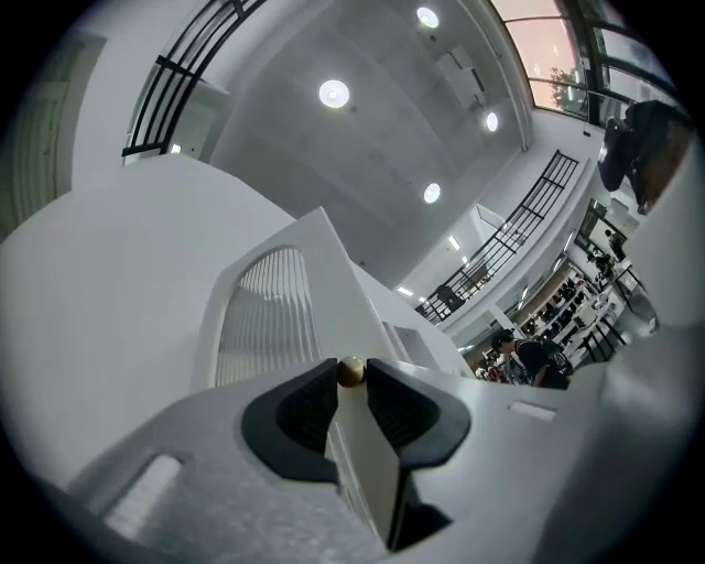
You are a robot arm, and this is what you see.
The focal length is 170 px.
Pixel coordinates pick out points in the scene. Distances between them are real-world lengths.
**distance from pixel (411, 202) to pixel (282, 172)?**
The distance is about 3.72 meters.

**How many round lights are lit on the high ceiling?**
There are four round lights lit on the ceiling.

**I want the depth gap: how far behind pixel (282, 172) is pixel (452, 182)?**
I'd say 0.68 meters.

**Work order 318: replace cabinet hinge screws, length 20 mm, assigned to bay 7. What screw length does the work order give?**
The work order gives a screw length of 20 mm.

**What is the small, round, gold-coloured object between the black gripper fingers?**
It is a small knob on a white door.

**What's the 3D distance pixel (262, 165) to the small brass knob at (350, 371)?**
About 4.70 meters.

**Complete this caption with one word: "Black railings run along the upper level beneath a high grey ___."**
Ceiling

